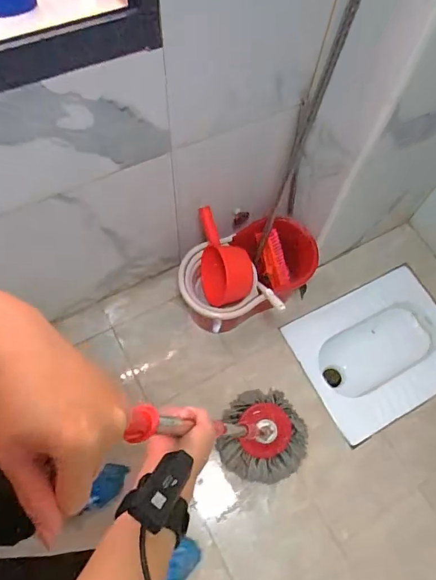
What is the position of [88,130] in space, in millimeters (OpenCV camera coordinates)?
(-244, -303, 814)

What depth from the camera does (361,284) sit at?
4.785 feet

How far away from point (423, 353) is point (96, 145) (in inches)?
47.11

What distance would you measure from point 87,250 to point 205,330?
436mm

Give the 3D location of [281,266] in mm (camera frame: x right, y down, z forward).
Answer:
(195, -73, 1277)

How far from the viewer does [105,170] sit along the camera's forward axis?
938 mm

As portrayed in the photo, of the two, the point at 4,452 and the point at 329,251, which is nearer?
the point at 4,452

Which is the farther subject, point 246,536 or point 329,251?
point 329,251

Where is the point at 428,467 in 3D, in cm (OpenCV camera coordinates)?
(61.5, 51.6, 119.7)

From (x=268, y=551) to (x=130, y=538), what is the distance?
0.895m

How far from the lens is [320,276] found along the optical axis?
149.2 centimetres

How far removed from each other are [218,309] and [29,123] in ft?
2.145

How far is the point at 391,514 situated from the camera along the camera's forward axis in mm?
1131

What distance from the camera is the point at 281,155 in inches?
44.85

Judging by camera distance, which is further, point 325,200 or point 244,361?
point 244,361

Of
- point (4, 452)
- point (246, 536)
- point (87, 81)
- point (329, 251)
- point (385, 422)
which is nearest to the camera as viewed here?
point (4, 452)

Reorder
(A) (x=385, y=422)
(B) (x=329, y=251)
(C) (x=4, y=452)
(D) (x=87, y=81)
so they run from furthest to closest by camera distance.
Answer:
(B) (x=329, y=251), (A) (x=385, y=422), (D) (x=87, y=81), (C) (x=4, y=452)

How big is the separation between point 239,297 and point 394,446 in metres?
0.645

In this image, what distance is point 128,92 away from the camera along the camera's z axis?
77.8 centimetres

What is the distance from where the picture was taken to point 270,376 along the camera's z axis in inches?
51.31

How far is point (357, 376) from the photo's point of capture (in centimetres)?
147.7

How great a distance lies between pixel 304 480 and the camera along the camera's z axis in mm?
1187

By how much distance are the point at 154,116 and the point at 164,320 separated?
694 millimetres
